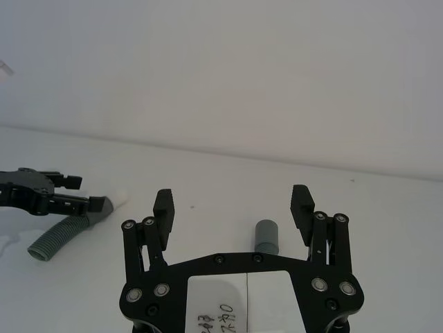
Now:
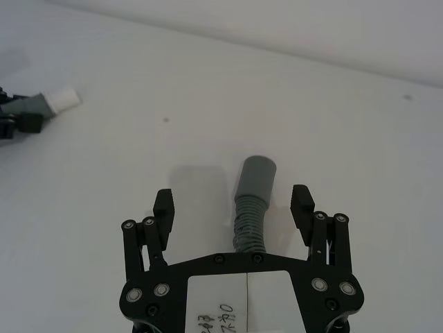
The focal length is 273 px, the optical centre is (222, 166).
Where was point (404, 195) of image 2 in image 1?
[362, 243]
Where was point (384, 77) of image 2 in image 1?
[332, 173]
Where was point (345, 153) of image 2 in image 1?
hidden
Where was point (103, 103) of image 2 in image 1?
[146, 200]
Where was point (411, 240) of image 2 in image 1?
[373, 270]
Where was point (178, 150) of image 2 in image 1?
[206, 226]
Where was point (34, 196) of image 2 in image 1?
[106, 264]
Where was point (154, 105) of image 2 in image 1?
[183, 199]
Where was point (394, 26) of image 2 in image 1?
[330, 143]
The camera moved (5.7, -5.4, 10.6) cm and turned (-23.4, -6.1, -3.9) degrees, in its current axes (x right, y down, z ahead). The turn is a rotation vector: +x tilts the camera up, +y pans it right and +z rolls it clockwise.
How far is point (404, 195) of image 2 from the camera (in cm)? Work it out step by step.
In image 1: (362, 243)
Lens distortion: small
Without the rotation = (362, 243) rotated by (23.4, 6.1, 3.9) degrees = (393, 141)
Parallax in y = 141 - 195 = -54 px
Pixels from centre = 141 - 166 = -25 px
Depth = (focal length * move down - pixels from centre * move ahead) / parallax = (273 * (-5.4) - (-25) * 10.6) / (-54) = (-1474.2 - (-265)) / (-54) = -1209.2 / (-54) = 22.4 cm
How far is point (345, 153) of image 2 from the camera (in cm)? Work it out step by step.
In image 1: hidden, so can't triangulate
Estimated depth: about 24.7 cm
